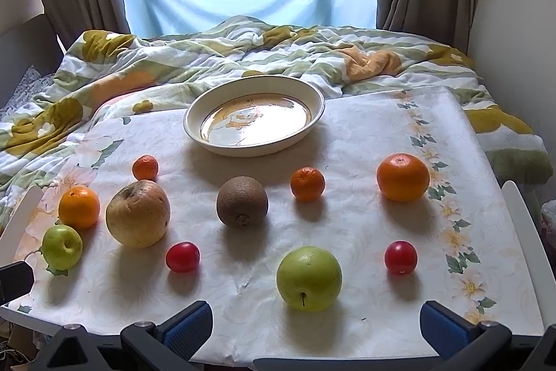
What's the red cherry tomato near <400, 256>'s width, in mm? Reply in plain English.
Approximately 30 millimeters.

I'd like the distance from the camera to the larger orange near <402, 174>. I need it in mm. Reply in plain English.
Somewhere near 327 millimeters.

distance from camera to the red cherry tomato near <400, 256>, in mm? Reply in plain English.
Roughly 284 millimeters.

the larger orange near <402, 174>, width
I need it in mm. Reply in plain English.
I'd estimate 57 millimeters.

